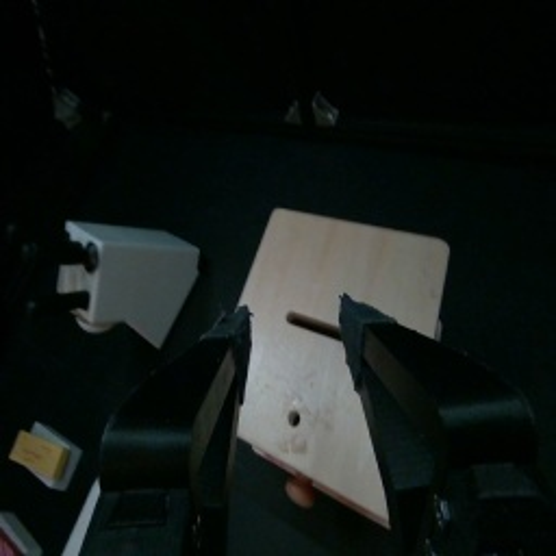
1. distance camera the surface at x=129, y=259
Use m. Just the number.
0.368
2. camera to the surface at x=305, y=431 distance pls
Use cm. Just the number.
22.8
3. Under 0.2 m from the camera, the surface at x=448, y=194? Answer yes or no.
no
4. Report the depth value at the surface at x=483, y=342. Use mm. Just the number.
310
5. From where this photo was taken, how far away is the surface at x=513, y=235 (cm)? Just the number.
33.7
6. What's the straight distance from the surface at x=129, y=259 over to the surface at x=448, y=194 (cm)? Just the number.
35.7
